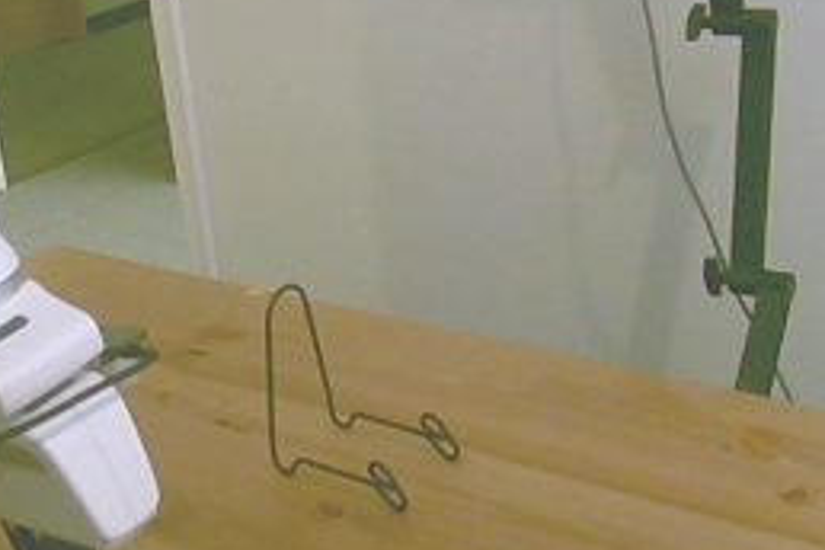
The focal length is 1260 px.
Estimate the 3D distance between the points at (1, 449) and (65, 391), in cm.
6.6
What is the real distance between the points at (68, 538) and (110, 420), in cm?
10.5
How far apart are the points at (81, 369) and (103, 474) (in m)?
0.049
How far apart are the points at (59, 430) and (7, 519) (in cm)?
13.0
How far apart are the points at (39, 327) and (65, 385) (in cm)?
3.0
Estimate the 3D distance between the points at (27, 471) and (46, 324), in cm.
7.4
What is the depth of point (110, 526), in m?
0.584
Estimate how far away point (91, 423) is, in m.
0.588
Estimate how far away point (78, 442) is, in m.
0.582
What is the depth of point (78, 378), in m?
0.603
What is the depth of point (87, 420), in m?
0.588
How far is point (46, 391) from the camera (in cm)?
58.4
